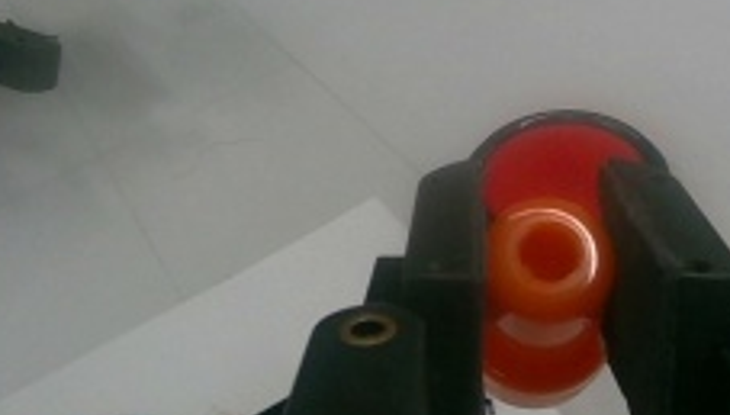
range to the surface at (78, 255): 27.1 centimetres
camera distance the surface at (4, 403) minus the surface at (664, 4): -6.9 centimetres
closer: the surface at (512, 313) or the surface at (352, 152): the surface at (512, 313)
